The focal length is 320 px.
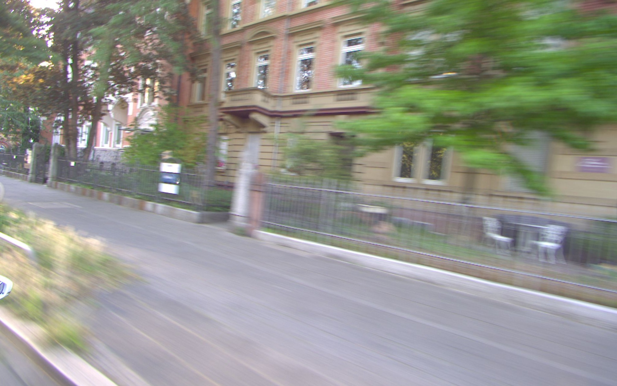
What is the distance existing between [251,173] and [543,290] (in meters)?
5.74

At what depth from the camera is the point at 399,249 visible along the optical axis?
530cm

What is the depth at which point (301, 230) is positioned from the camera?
6464 mm

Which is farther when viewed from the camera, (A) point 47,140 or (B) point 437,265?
(A) point 47,140

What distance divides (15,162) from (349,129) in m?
21.1

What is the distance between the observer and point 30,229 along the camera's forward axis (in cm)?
516

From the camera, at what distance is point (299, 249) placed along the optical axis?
6.35m

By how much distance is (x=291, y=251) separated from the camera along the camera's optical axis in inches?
247

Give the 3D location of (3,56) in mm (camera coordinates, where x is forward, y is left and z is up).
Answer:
(7080, 6852, 3113)

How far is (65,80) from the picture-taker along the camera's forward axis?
13892 mm

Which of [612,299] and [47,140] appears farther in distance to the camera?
[47,140]

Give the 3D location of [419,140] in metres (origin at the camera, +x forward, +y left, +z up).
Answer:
(7.44, -2.56, 1.38)

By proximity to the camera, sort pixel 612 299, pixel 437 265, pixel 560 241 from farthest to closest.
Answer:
pixel 560 241
pixel 437 265
pixel 612 299

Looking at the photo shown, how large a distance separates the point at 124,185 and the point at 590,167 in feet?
47.4

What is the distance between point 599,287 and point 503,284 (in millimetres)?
1424

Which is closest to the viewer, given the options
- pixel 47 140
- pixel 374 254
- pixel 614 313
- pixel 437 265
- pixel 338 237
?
pixel 614 313

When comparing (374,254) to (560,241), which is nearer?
(374,254)

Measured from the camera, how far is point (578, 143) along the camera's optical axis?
252 inches

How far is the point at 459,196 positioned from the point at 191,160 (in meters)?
9.65

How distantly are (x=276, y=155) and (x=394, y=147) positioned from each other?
7766 mm

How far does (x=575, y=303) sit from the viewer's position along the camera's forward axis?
3947mm

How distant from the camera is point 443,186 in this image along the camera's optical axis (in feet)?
34.7

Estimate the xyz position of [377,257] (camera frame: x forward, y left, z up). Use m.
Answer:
(5.44, -1.16, -0.92)
